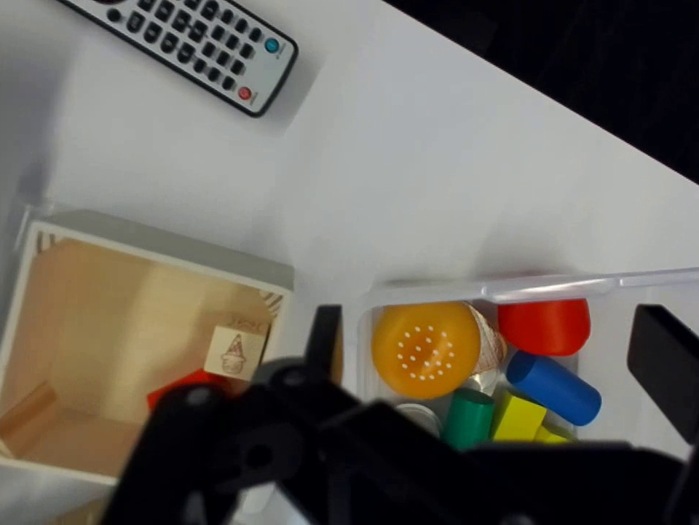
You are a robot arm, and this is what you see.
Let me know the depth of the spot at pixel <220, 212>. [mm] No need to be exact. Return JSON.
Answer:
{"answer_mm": 340}
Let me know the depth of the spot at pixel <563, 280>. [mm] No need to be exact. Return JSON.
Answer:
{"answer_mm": 249}
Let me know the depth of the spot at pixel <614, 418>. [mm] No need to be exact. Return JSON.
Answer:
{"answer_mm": 377}
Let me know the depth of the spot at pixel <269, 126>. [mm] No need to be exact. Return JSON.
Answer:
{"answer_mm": 333}
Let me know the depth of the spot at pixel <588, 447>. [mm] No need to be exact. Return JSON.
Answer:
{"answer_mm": 94}
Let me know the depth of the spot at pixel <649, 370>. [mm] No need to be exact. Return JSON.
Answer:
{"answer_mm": 142}
